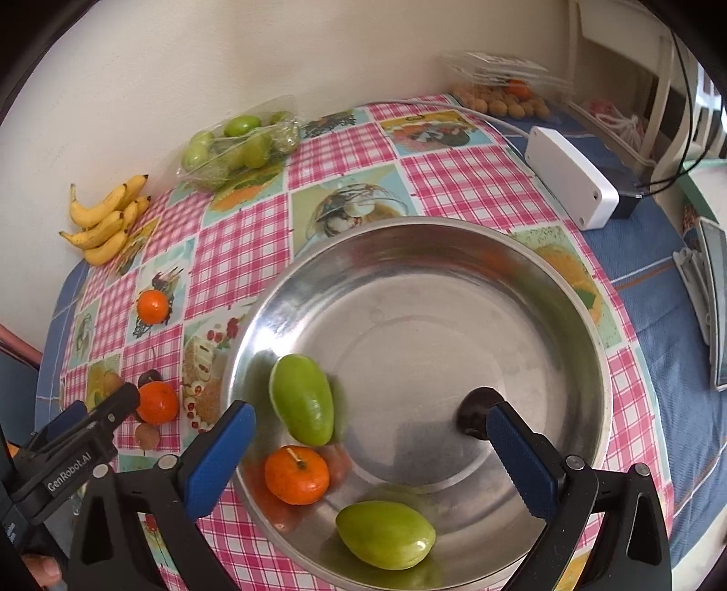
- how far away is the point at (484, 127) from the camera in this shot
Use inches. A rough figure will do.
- About 11 in.
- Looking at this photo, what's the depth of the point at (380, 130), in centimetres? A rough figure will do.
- I'd say 31 cm.
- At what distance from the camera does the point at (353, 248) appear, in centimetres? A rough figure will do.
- 19 cm, roughly.
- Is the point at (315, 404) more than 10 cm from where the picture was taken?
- yes
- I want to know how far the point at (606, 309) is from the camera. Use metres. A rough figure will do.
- Maybe 0.16 m.
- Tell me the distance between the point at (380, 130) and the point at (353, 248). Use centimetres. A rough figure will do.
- Approximately 23 cm.
